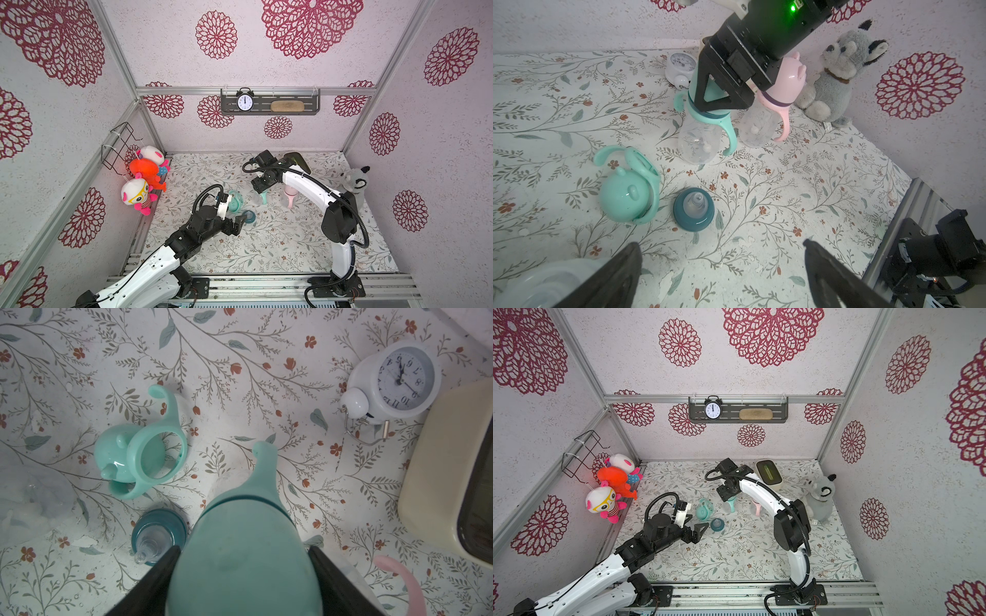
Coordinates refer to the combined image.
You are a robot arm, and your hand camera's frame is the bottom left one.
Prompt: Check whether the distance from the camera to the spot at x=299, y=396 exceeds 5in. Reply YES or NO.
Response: YES

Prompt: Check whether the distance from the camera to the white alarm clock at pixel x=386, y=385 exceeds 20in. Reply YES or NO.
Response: NO

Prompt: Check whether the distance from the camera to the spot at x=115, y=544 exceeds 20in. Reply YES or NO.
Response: NO

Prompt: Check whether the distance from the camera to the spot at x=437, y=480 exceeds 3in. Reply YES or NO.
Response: YES

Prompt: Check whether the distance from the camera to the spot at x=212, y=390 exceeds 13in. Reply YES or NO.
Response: NO

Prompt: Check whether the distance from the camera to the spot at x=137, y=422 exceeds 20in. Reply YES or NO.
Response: NO

